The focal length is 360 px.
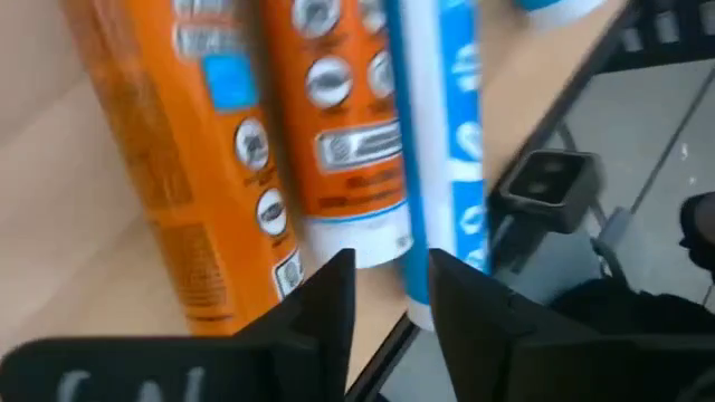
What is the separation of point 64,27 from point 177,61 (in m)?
0.06

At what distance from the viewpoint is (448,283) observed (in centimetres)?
8.7

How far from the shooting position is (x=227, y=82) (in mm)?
112

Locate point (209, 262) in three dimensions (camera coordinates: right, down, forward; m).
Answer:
(-0.050, 0.019, 0.119)

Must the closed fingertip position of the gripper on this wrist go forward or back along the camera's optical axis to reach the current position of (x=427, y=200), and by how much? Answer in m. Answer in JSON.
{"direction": "forward", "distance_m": 0.055}

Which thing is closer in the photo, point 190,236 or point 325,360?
point 325,360

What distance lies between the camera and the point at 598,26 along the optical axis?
282 mm

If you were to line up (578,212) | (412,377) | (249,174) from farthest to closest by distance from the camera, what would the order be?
(412,377) → (578,212) → (249,174)

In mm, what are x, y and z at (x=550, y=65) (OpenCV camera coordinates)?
(137, -101, 260)

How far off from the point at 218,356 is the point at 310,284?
4.6 centimetres

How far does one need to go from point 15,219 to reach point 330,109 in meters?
0.12

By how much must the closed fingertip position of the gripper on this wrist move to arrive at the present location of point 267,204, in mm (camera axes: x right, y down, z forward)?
(-43, -19, 17)

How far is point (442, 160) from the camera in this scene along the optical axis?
0.16 metres

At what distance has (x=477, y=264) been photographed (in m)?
0.18

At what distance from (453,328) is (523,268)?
161 millimetres

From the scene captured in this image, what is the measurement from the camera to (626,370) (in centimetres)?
3.7

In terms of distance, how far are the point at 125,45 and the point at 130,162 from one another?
0.04 meters

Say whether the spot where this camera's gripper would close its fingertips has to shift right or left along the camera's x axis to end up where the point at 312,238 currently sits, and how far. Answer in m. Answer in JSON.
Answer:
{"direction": "left", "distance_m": 0.031}

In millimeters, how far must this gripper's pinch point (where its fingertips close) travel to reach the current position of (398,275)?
114

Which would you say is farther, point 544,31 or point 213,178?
point 544,31

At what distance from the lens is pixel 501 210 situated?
23.8 cm

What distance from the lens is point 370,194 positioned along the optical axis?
0.14m

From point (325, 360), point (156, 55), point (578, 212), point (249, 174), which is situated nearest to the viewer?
point (325, 360)

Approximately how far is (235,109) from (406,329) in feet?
0.57

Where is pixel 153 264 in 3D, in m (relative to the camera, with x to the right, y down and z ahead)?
(-0.086, 0.025, 0.150)

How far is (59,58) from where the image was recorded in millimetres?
124

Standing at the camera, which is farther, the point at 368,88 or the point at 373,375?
the point at 373,375
